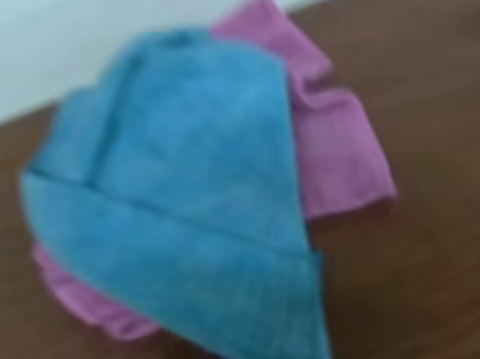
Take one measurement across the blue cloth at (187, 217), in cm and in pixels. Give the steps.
Real size ≈ 13.5 cm
Opposite edges: (42, 242), (300, 199)
Apparent size = √((300 - 42)² + (242 - 199)²) = 262 px
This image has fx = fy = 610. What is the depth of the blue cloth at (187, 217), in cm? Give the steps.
Depth = focal length × real size / apparent size = 610 × 13.5 / 262 = 31.4 cm
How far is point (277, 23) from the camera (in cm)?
42.2
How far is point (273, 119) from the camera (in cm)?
33.0
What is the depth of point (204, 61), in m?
0.335
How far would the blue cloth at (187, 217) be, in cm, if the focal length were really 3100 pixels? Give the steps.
Depth = focal length × real size / apparent size = 3100 × 13.5 / 262 = 159.7 cm
